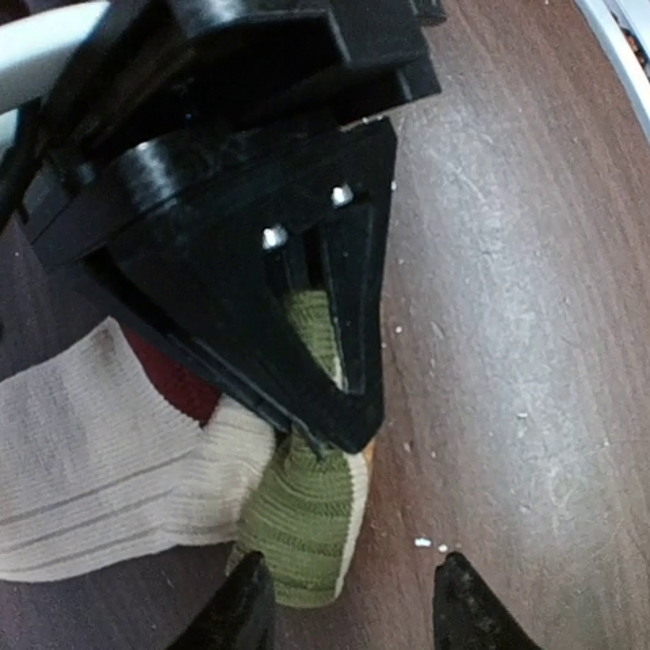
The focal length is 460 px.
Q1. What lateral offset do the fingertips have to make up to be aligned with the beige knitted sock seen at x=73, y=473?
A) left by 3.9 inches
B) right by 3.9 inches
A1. A

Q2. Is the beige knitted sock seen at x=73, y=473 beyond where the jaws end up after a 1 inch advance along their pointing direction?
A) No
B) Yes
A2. B

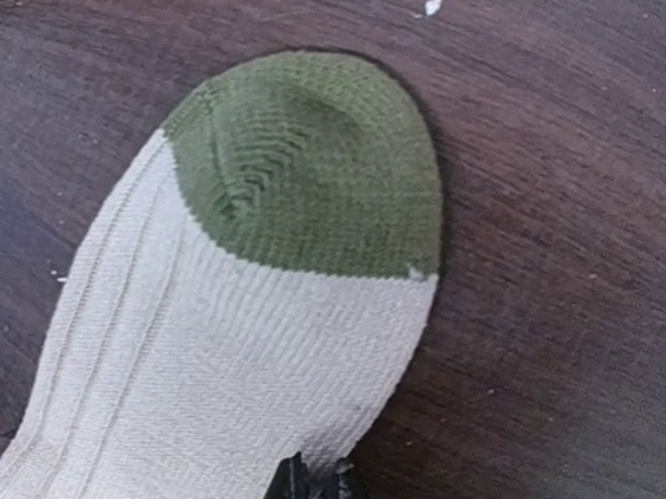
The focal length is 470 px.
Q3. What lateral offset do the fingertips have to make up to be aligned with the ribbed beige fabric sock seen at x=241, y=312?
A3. Left by 0.6 inches.

